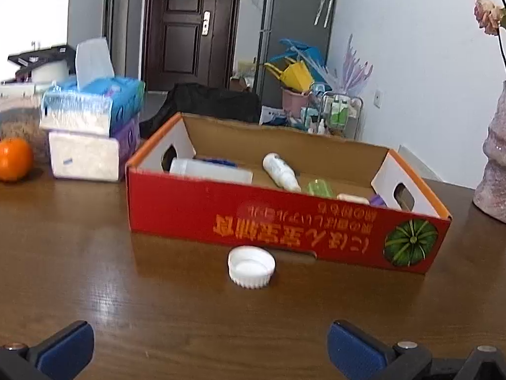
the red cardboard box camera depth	34 cm
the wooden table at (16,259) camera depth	31 cm
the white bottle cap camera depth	32 cm
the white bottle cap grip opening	4 cm
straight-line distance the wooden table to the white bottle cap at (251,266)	22 cm
